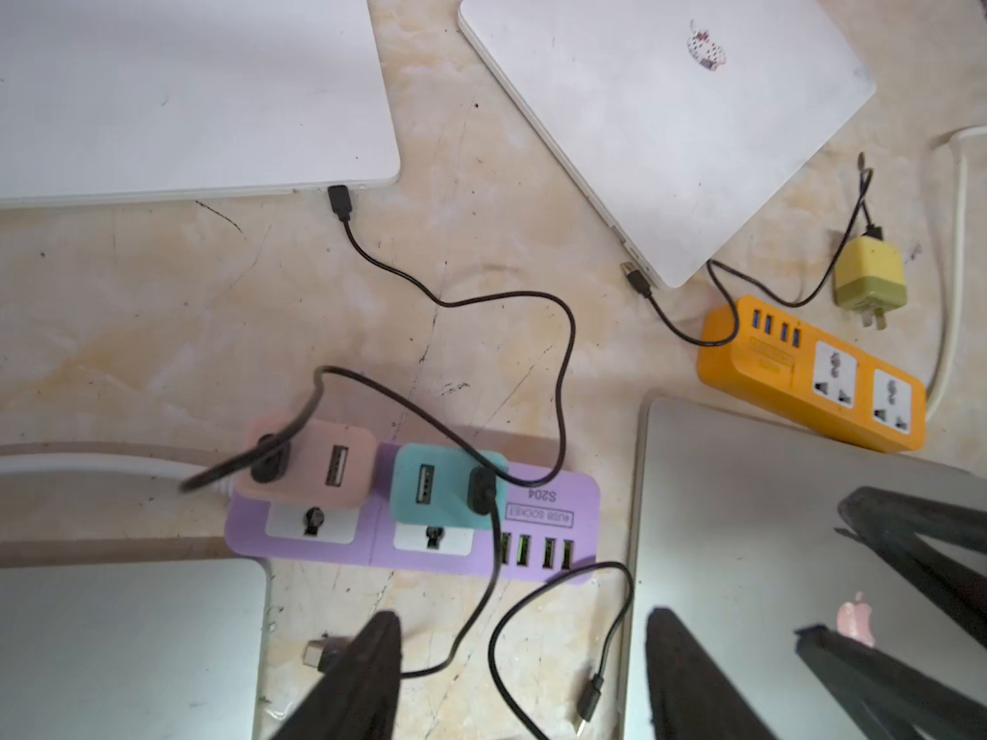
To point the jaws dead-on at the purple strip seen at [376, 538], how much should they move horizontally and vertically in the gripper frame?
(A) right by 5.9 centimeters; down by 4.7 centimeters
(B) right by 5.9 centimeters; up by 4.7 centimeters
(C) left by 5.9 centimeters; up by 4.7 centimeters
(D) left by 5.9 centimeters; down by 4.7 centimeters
(D) left by 5.9 centimeters; down by 4.7 centimeters
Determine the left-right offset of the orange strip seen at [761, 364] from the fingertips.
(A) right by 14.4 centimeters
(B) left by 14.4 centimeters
(A) right by 14.4 centimeters
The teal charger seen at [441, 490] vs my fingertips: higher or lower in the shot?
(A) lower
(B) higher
(B) higher
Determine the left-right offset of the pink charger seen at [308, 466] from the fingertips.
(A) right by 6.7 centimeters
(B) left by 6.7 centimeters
(B) left by 6.7 centimeters
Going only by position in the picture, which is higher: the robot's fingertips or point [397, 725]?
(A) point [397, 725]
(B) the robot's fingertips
(B) the robot's fingertips
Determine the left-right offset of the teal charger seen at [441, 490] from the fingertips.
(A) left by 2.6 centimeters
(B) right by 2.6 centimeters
(A) left by 2.6 centimeters
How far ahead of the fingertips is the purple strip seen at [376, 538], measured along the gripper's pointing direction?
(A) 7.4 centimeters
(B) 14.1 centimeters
(A) 7.4 centimeters
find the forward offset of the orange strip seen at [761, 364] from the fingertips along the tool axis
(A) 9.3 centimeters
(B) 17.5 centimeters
(B) 17.5 centimeters
